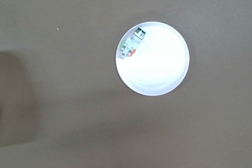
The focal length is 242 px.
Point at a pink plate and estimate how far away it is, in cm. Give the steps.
Position in the image: (159, 68)
Edges: (115, 58), (189, 58)
Size in the image = 189 - 115 = 74 px
True size ~ 18.6 cm
Distance from the camera = focal length * true size / size in the image = 242 * 18.6 / 74 = 60.8 cm
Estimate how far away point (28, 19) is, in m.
0.621
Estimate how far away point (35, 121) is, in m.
0.665
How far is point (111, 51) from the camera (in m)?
0.626
